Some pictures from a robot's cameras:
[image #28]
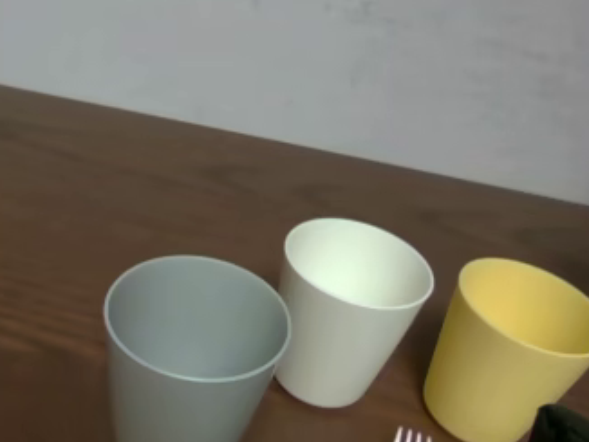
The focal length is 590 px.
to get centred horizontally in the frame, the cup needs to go right.
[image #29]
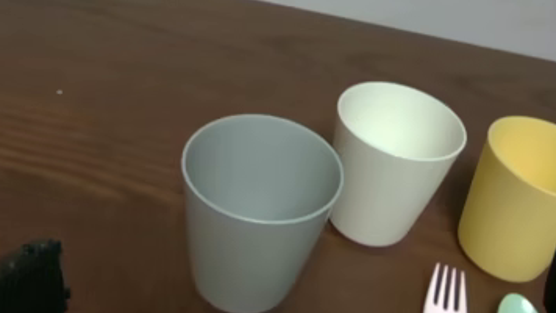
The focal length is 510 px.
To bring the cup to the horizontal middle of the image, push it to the left.
